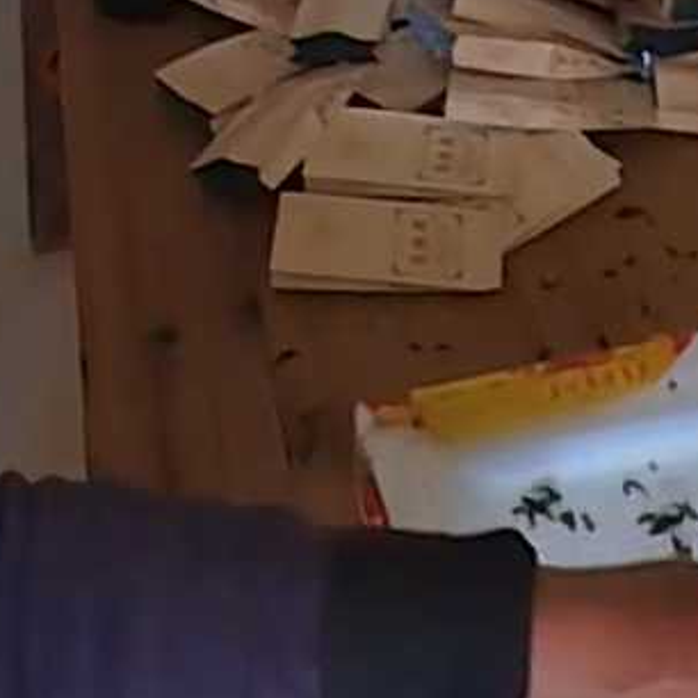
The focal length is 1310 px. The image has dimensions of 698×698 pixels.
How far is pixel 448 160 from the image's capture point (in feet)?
2.124

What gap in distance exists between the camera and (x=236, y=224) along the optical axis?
0.646 meters

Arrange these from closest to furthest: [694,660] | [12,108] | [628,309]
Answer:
1. [694,660]
2. [628,309]
3. [12,108]

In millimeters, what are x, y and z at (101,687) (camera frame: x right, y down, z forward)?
(-68, 93, 373)

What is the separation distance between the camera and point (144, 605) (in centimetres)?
37.1

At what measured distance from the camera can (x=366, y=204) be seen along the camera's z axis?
634mm

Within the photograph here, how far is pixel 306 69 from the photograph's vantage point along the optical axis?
0.699 metres

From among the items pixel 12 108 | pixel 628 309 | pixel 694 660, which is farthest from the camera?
pixel 12 108

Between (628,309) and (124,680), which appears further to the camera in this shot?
(628,309)

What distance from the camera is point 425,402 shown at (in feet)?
1.658

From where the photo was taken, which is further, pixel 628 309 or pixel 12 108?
pixel 12 108

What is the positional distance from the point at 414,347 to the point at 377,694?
0.810ft

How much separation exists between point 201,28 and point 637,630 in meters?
0.512

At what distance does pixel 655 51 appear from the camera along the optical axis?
0.686 meters

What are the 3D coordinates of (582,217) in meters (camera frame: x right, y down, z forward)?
(0.115, -0.065, 0.639)

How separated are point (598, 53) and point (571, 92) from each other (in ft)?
0.103

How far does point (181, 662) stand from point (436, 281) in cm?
28.6

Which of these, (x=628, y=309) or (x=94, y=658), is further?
(x=628, y=309)

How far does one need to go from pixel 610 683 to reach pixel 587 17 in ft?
1.483

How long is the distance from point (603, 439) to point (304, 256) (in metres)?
0.175

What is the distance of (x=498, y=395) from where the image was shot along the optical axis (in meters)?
0.509

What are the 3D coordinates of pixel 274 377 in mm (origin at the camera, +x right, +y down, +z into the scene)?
(-33, 12, 598)

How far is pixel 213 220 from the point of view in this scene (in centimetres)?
65.5
